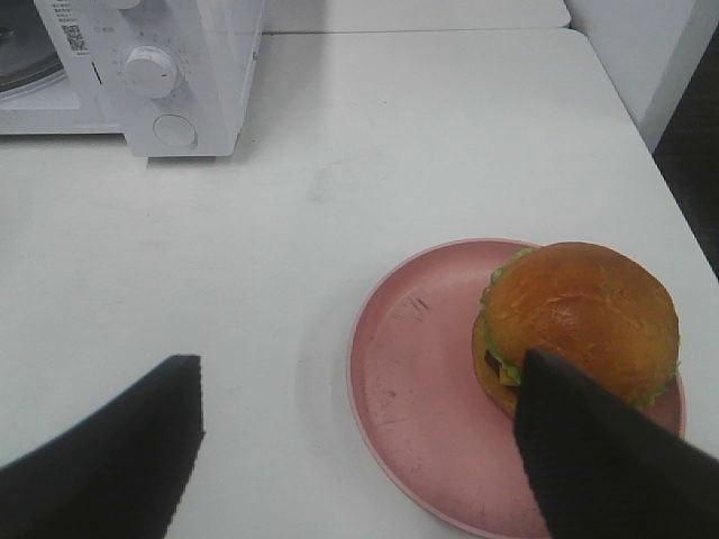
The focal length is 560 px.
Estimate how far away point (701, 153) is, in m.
0.58
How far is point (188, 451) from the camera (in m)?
0.11
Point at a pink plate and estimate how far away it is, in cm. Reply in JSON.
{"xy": [416, 382], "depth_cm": 37.8}
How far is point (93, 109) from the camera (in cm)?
47.8
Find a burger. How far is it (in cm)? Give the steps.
Location: (579, 320)
Endpoints: (475, 331), (679, 322)
Size in pixels = √((679 − 475)² + (331 − 322)²) = 204 px
Actual size ≈ 11.7 cm
Distance = focal length × actual size ÷ size in pixels = 560 × 11.7 ÷ 204 = 32.1 cm
